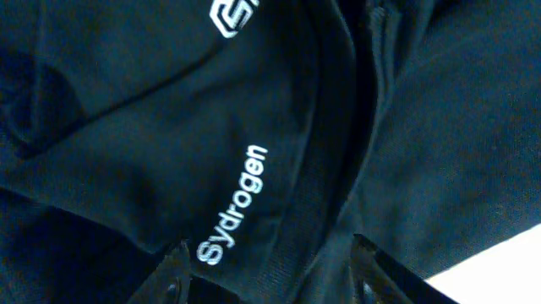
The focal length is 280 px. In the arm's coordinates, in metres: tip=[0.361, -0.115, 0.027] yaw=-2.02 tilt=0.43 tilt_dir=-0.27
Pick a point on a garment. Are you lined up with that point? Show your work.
Garment: pixel (258, 136)
Spot straight below the gripper: (272, 232)
Error right in the picture: about -0.007 m
Error up in the picture: about 0.040 m
Picture right, in the arm's axes = (cos(yaw), sin(yaw)) = (cos(-2.02), sin(-2.02)) = (-0.434, -0.901)
Picture up, in the arm's axes = (-sin(yaw), cos(yaw)) = (0.901, -0.434)
Move = error right * picture right + error up * picture up = -0.007 * (-0.434, -0.901) + 0.040 * (0.901, -0.434) = (0.039, -0.011) m
Target = tip + move = (0.361, -0.115) + (0.039, -0.011) = (0.400, -0.126) m
Length of the move = sqrt(0.039^2 + (-0.011)^2) = 0.041 m
Lined up (within 0.02 m)? 0.041 >= 0.02, so no
